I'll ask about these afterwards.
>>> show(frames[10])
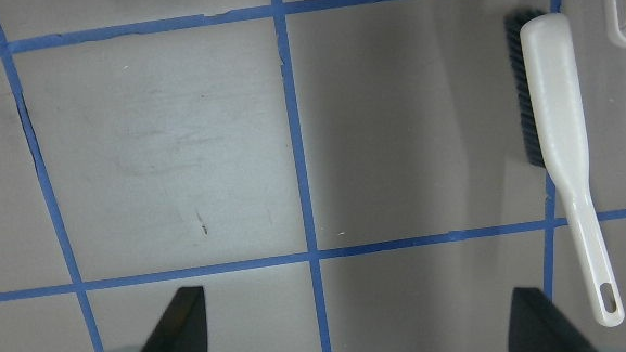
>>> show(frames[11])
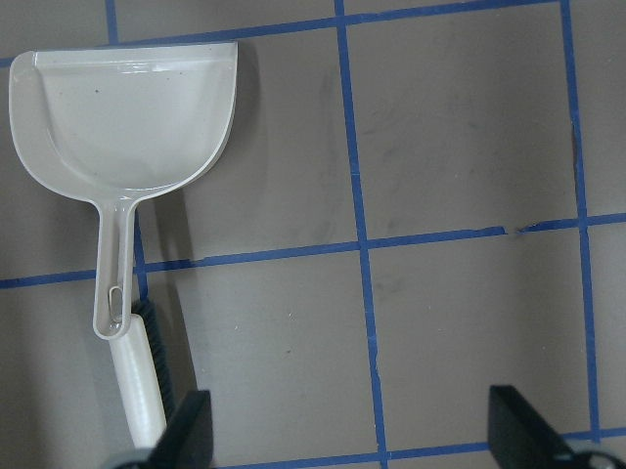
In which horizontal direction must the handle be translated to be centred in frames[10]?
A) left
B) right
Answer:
A
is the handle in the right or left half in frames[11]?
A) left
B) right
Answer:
A
